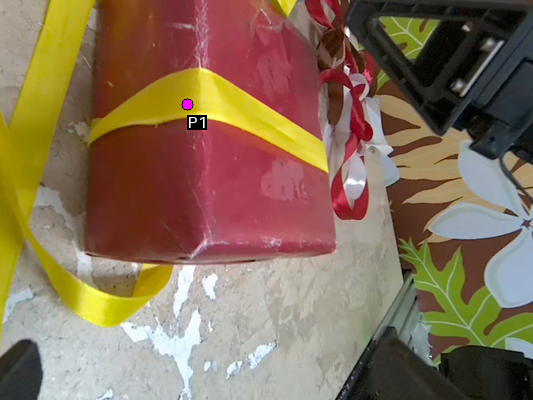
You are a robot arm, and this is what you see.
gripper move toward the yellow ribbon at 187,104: left by 1.0 cm, up by 4.1 cm, forward by 7.1 cm
